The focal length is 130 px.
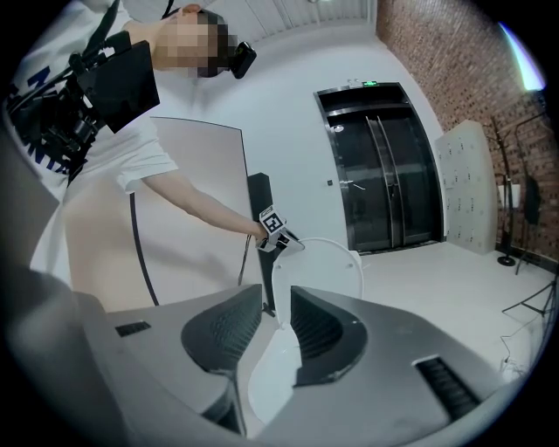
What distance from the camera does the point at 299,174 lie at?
231.6 cm

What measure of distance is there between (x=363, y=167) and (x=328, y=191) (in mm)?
791

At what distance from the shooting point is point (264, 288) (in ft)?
3.888

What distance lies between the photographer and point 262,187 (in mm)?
1095

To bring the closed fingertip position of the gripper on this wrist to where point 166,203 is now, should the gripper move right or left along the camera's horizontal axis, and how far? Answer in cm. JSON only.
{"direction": "left", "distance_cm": 70.6}

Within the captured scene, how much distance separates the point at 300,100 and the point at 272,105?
590 mm

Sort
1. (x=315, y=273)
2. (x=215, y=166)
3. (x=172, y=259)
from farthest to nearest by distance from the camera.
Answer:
(x=215, y=166) > (x=172, y=259) > (x=315, y=273)

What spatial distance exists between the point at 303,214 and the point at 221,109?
352.8 centimetres

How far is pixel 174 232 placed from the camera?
2.445ft

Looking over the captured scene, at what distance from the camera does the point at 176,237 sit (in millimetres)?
755

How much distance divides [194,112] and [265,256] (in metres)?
4.331

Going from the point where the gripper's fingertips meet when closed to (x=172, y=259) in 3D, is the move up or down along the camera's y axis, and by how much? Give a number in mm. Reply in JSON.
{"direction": "down", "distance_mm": 196}

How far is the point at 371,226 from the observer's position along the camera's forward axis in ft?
6.711

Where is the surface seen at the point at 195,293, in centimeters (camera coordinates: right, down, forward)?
(-56.9, 51.4, 78.9)

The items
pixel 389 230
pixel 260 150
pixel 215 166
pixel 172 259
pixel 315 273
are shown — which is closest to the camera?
pixel 315 273

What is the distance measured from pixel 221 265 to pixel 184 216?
0.452 metres

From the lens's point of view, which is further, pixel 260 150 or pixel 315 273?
pixel 260 150

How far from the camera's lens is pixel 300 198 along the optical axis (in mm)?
2366

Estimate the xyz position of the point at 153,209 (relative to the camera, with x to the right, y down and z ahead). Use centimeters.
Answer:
(-77.5, -7.5, 66.2)

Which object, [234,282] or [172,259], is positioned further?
[234,282]

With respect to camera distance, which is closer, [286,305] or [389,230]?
[286,305]

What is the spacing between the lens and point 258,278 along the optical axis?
1154 millimetres

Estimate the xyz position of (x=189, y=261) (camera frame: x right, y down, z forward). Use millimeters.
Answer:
(-589, 272, 793)

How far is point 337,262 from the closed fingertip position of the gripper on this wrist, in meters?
0.429

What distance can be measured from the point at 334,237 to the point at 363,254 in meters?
0.638

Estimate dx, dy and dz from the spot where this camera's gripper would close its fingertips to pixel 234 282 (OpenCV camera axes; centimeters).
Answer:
(-32.5, 44.4, 89.5)

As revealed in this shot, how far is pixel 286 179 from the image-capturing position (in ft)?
7.935
